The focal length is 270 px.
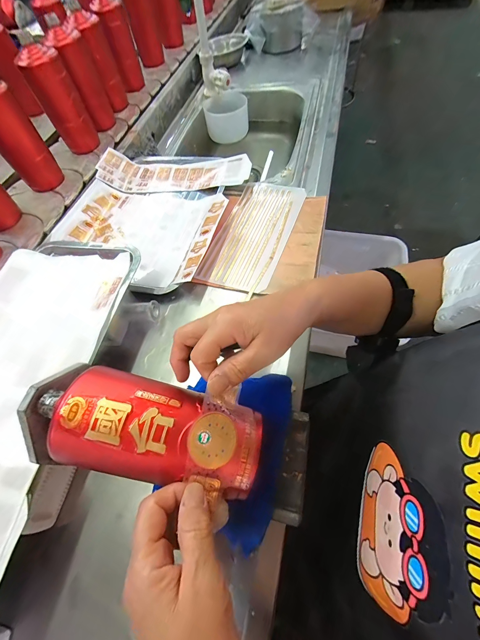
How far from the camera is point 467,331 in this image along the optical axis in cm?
22.6

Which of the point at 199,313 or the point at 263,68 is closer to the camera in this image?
the point at 199,313

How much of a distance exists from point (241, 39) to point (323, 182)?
715 mm

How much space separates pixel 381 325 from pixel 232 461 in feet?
0.67

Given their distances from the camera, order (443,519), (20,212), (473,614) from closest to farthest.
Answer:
(473,614) < (443,519) < (20,212)

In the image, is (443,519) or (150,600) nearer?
(150,600)

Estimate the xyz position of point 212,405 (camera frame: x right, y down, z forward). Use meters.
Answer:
(-0.023, 0.071, 0.221)

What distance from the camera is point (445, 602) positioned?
163mm

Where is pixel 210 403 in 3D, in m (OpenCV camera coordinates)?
(-0.024, 0.069, 0.221)

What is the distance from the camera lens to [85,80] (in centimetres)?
58.6

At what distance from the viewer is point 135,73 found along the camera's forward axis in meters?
0.75

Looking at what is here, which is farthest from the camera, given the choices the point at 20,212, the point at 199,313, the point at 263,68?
the point at 263,68

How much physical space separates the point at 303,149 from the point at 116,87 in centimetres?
52.4

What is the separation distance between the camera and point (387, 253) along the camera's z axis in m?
0.98

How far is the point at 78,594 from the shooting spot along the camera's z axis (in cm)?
26.8

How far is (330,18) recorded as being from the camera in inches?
34.58

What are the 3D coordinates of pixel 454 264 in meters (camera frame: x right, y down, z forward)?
(0.223, -0.058, 0.278)

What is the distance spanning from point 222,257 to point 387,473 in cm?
36.4

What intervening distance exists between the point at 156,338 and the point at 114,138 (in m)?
0.54

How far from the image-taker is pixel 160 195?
564 millimetres

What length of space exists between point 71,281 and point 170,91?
0.66 metres

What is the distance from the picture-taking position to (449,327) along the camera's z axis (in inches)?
10.82

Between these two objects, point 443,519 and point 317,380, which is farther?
point 317,380
